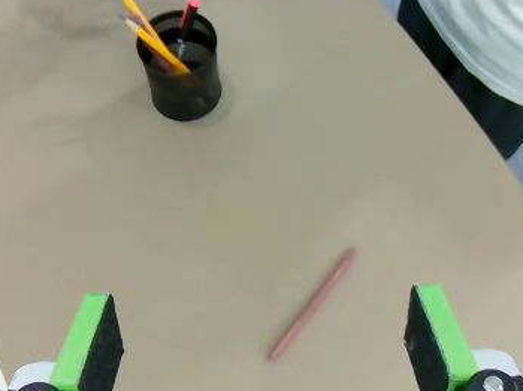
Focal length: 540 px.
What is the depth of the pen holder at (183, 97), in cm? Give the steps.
True size ≈ 12.0 cm
Opposite edges: (173, 11), (183, 119)
Size in the image = √((183 - 173)² + (119 - 11)²) = 108 px
Depth = focal length × true size / size in the image = 540 × 12.0 / 108 = 60.0 cm
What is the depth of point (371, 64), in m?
0.64
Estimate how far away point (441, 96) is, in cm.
62.7
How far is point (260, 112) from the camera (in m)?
0.62
